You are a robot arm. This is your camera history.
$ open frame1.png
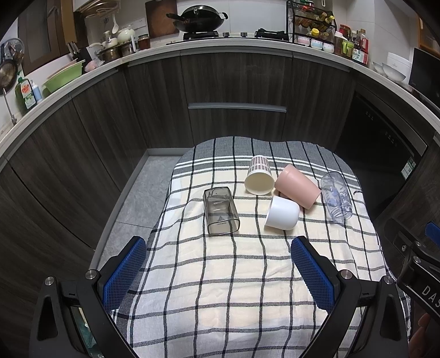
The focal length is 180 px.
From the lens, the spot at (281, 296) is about twenty-six centimetres away.
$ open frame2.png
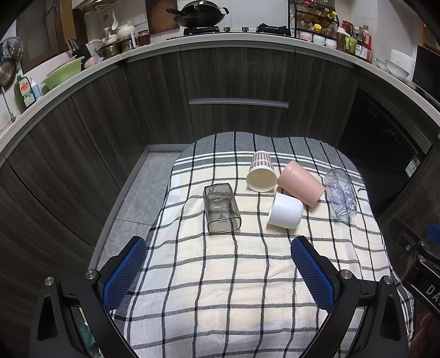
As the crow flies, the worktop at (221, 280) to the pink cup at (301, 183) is twenty-seven centimetres.
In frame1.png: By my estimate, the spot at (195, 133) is one hundred fourteen centimetres from the camera.
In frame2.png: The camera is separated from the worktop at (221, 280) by twenty-nine centimetres.
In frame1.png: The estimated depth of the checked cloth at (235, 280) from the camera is thirty centimetres.
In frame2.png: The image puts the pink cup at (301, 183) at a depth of thirty-seven centimetres.
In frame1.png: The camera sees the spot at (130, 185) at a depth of one hundred eleven centimetres.
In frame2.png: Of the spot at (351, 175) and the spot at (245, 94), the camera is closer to the spot at (351, 175).
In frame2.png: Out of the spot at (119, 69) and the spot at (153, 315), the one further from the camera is the spot at (119, 69).
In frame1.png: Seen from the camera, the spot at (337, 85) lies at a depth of seventy-four centimetres.
